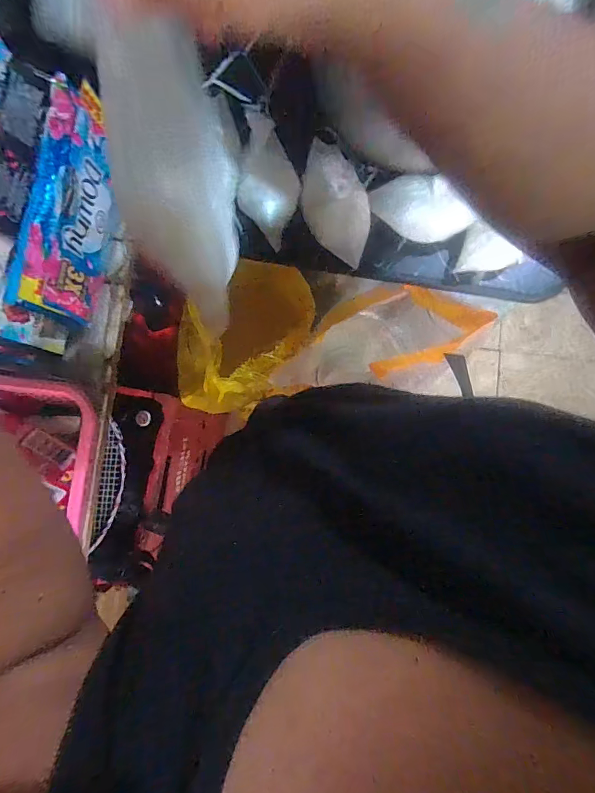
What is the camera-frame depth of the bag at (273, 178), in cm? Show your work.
Edge pixels: (246, 107), (278, 251)
True size across the line of sight ≈ 18.5 cm
Size in the image = √((278 − 246)² + (251 − 107)²) = 148 px
Focal length ≈ 410 px
Distance from the camera = focal length × true size ÷ size in the image = 410 × 18.5 ÷ 148 = 51.2 cm
